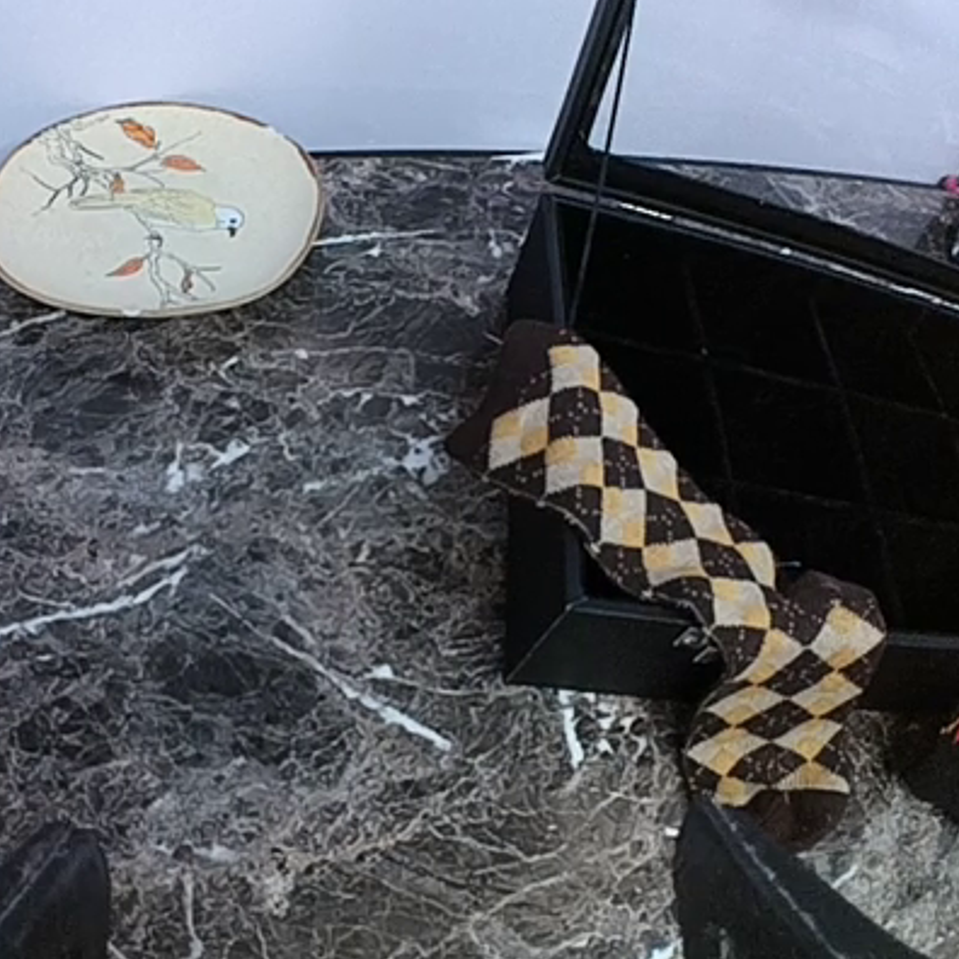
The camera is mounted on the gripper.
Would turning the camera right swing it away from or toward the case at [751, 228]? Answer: Toward.
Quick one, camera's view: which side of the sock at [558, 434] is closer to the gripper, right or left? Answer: Left.
